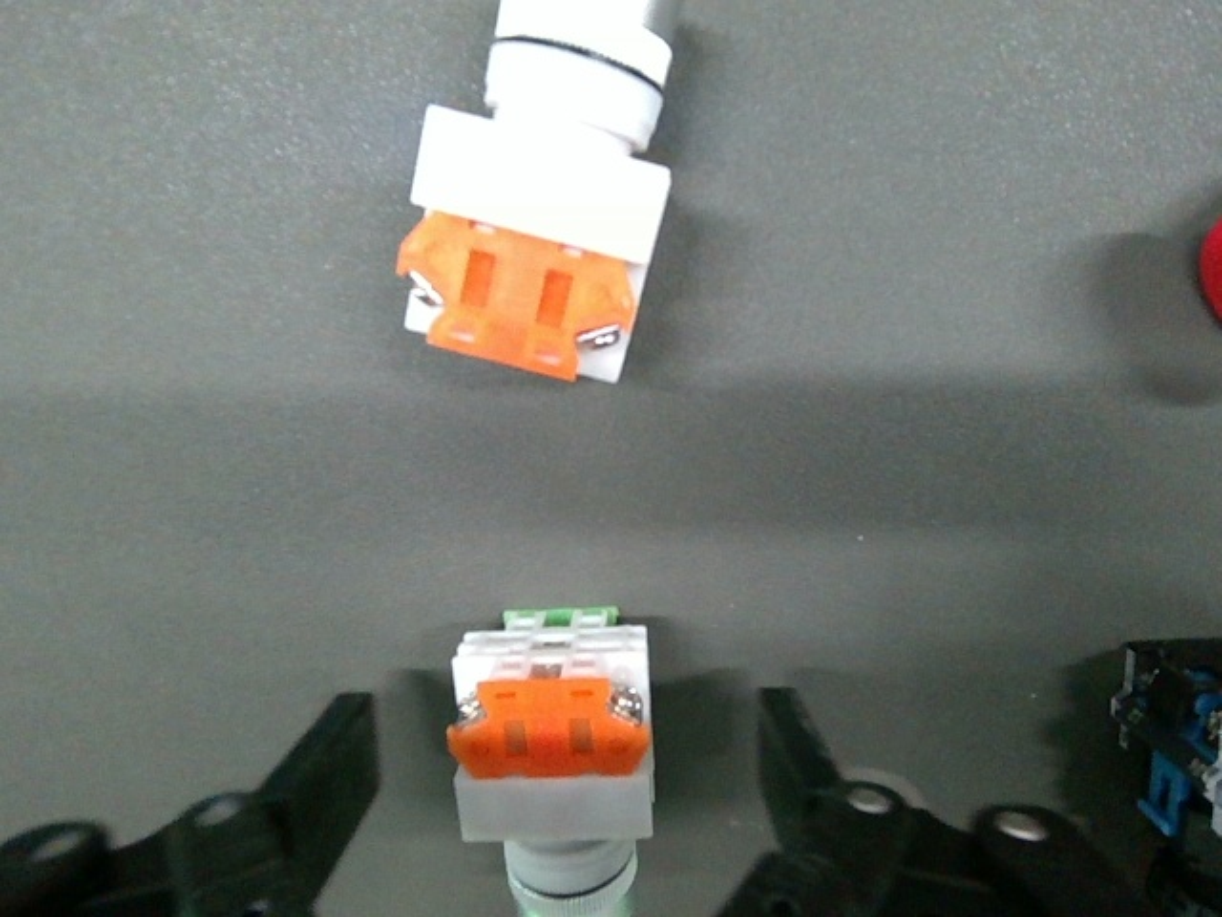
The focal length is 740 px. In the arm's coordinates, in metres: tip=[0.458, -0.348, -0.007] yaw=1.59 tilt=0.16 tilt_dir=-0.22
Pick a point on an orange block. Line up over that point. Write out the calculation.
Orange block: at (554, 755)
Where the gripper would land: (570, 746)
Gap right in the picture ≈ 0.000 m
Gap up in the picture ≈ 0.015 m
Picture right, in the arm's axes = (cos(yaw), sin(yaw)) = (cos(1.59), sin(1.59)) = (-0.019, 1.000)
Picture up, in the arm's axes = (-sin(yaw), cos(yaw)) = (-1.000, -0.019)
Move = gap right · picture right + gap up · picture up = 0.000 · (-0.019, 1.000) + 0.015 · (-1.000, -0.019) = (-0.015, 0.000) m
Target = tip + move = (0.458, -0.348) + (-0.015, 0.000) = (0.443, -0.348) m
Length of the move = √((-0.015)² + 0.000²) = 0.015 m
Lined up before moving (within 0.02 m)? 0.015 < 0.02, so yes
